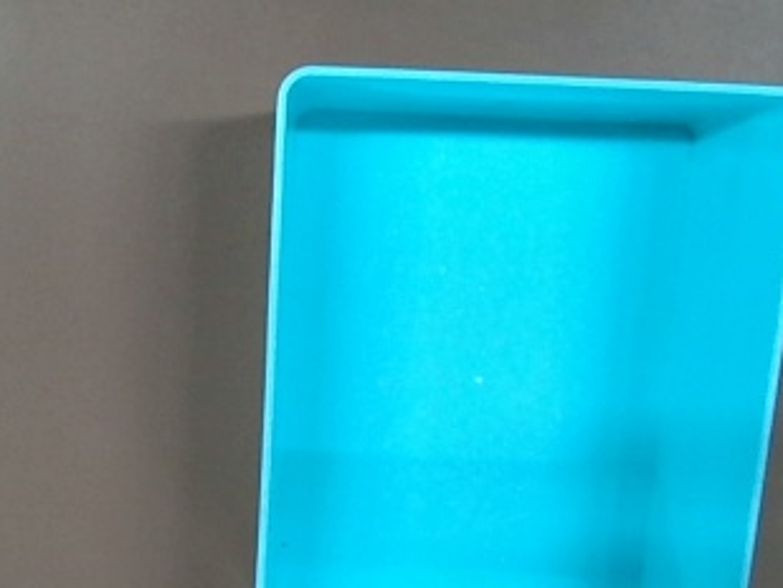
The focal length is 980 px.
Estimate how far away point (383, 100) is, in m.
0.49
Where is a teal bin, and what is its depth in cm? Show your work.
Position in the image: (530, 274)
Edge pixels: (267, 392), (771, 416)
Apparent size = sqrt((771 - 267)^2 + (416 - 392)^2) = 505 px
True size ≈ 25.3 cm
Distance from the camera = focal length * true size / apparent size = 980 * 25.3 / 505 = 49.1 cm
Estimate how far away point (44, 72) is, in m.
0.53
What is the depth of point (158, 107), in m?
0.53
